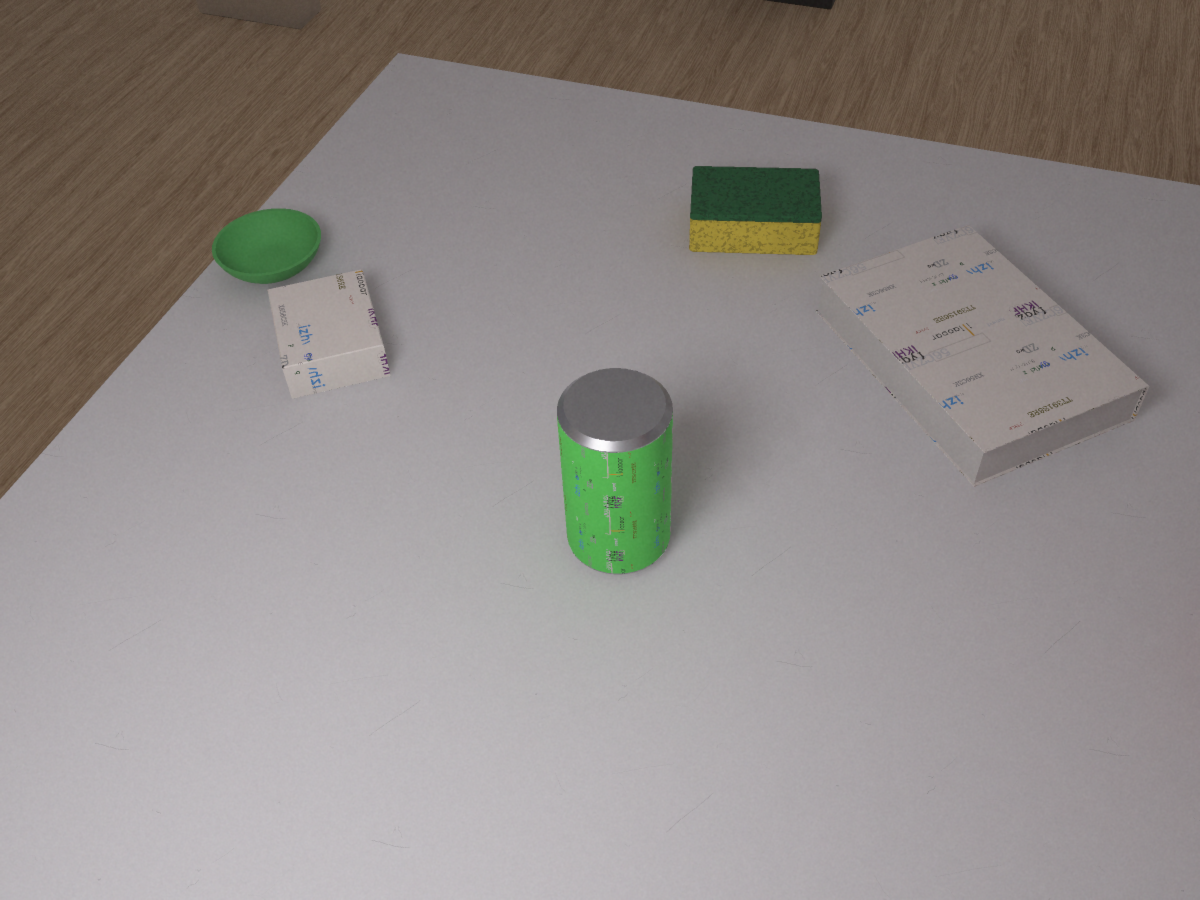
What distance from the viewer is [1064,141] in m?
2.138

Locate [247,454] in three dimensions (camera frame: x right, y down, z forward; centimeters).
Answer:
(-24.3, 0.3, 82.0)

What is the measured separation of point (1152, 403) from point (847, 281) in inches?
8.93

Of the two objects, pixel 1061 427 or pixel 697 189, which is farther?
pixel 697 189

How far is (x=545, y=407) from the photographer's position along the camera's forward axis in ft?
2.760

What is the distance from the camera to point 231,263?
94.5 cm

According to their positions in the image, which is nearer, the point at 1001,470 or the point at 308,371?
the point at 1001,470

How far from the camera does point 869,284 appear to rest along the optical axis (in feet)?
2.844

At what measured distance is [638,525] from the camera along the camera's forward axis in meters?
0.704

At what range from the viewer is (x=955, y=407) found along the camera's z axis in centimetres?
78.1

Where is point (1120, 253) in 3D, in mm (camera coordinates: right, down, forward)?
(410, -155, 935)

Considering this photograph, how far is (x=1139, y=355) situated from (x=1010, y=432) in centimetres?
16.6

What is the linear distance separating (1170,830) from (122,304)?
173.5cm

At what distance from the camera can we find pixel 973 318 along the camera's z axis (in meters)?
0.839

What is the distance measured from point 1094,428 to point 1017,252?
19.8cm

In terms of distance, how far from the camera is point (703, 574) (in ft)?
2.427

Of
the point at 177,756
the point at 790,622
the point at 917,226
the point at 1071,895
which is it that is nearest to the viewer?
the point at 1071,895
